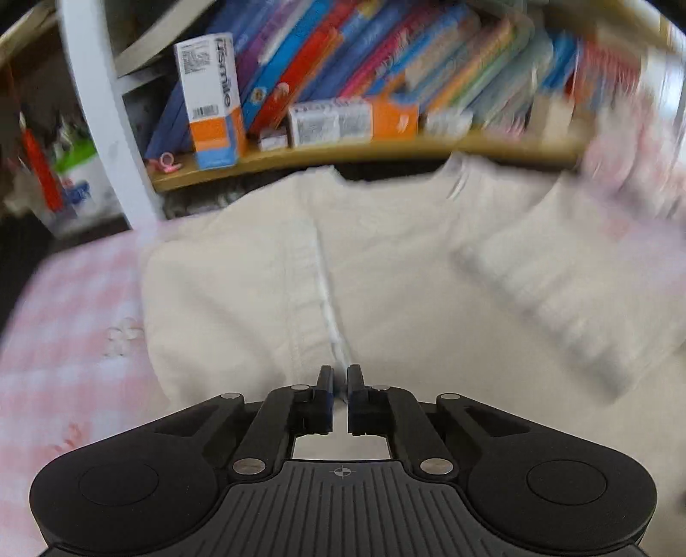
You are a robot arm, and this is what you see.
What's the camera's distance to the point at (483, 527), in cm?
4 centimeters
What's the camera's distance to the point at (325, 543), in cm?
4 centimeters
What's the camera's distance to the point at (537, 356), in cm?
18 centimeters
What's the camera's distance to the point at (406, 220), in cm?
28 centimeters
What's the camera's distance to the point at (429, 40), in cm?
29 centimeters
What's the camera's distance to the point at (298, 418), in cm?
9 centimeters
